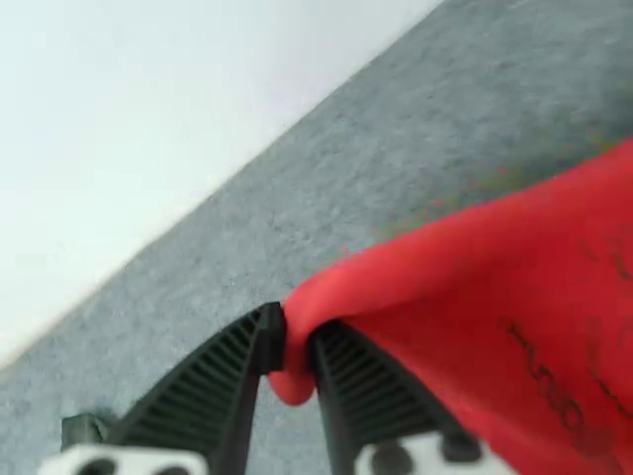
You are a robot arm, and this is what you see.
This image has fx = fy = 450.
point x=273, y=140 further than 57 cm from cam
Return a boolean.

False

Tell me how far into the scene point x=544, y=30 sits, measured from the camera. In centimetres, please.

The estimated depth of point x=544, y=30 from the camera is 34 cm.

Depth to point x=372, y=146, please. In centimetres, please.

Along the camera's viewing axis, point x=372, y=146 is 37 cm out.

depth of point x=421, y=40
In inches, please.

Relative to the camera, point x=421, y=40 sits at a depth of 15 in.

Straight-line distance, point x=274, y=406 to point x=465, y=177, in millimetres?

The 3D distance between point x=274, y=406 and point x=465, y=177 comes to 214 mm.

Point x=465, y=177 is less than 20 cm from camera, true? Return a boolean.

False

